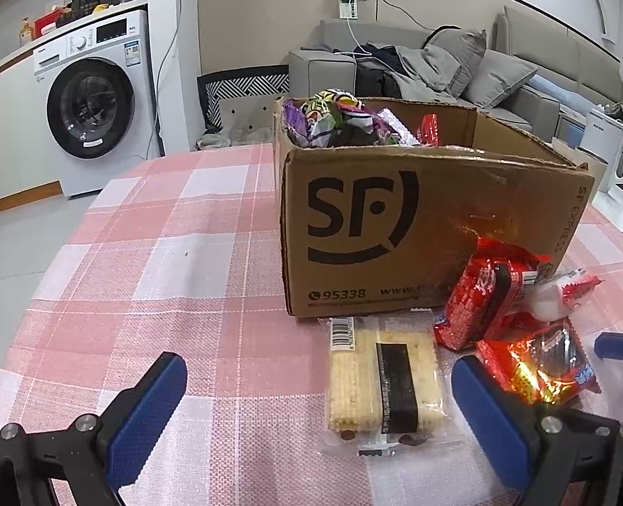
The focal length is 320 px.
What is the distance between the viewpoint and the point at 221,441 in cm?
16.1

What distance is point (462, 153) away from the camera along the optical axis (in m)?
0.163

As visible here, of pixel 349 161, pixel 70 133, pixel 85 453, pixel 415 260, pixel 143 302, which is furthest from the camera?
pixel 70 133

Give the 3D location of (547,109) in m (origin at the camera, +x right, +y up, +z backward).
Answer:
(1.510, 0.948, -1.483)

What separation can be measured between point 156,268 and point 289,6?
218.7 cm

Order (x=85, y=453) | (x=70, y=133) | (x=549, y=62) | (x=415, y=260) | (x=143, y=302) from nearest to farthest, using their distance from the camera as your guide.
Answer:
1. (x=85, y=453)
2. (x=415, y=260)
3. (x=143, y=302)
4. (x=70, y=133)
5. (x=549, y=62)

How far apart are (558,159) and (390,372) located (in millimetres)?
232

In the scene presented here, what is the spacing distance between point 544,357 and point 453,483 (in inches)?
3.97

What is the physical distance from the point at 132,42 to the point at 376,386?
72.60 inches

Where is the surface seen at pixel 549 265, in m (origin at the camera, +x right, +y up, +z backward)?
(0.208, -0.009, -0.221)

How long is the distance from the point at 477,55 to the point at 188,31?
5.732ft

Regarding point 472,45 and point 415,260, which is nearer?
point 415,260

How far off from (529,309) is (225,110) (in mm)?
2379

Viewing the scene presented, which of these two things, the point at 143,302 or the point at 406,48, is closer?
the point at 143,302

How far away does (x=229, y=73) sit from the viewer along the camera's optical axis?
1.970 metres

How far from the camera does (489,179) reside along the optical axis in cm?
16.7

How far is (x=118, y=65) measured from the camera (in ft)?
4.089

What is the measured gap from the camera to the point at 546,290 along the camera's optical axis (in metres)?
0.188

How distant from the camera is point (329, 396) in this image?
17.6cm

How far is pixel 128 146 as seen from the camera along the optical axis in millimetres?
1557

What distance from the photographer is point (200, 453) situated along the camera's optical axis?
15.5cm

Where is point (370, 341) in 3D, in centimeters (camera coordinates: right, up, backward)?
(3.9, -5.9, -20.4)
